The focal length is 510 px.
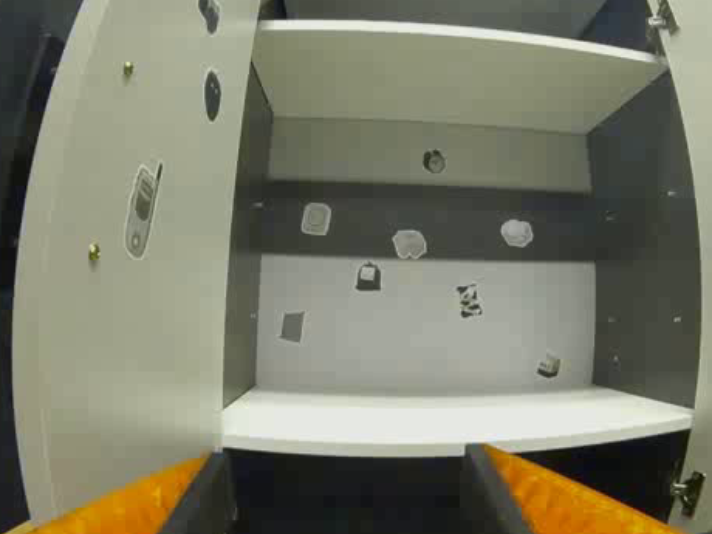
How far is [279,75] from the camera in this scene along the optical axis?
617 millimetres

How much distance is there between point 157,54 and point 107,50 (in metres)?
0.06

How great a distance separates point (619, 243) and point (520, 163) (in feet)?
0.71

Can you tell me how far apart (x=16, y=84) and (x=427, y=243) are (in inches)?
38.30

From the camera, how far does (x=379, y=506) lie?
0.63 meters

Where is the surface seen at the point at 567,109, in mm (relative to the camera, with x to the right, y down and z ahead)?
(324, -266, 670)

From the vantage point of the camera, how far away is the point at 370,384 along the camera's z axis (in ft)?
2.40

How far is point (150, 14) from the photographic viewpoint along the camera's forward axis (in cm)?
22.3

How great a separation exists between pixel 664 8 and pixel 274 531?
88.5 centimetres

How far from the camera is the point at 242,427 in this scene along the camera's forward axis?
44.2 cm

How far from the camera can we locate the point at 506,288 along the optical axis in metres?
0.74

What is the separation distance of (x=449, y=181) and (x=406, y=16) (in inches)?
12.56

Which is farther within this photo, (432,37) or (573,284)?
(573,284)

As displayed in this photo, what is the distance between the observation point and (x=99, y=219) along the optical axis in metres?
0.20

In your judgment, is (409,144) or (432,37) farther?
(409,144)

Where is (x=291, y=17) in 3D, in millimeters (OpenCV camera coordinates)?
(-105, -465, 719)

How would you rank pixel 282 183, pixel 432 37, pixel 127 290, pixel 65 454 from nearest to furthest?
pixel 65 454 → pixel 127 290 → pixel 432 37 → pixel 282 183

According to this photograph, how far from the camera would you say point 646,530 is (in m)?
0.09

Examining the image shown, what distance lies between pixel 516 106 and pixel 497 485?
0.68 meters

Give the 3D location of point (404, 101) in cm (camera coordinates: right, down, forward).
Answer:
(7.3, -27.6, 69.0)

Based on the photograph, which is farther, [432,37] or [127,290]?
[432,37]

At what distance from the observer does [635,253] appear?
593mm

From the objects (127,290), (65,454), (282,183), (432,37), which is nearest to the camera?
(65,454)
